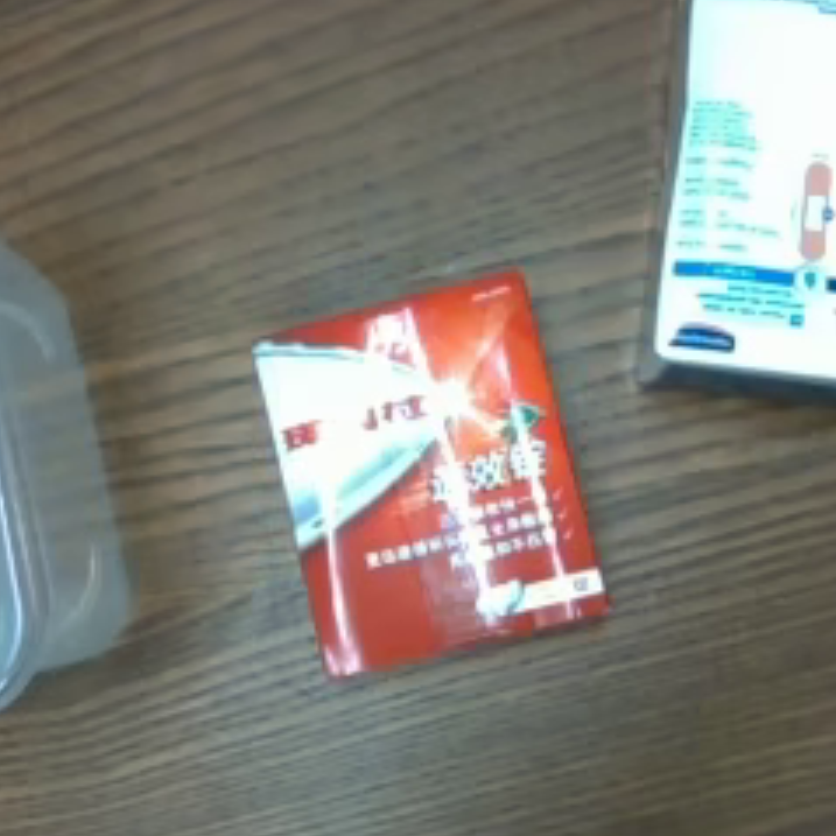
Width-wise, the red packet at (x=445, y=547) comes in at 6.8 centimeters.
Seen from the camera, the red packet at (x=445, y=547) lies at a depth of 27.5 centimeters.
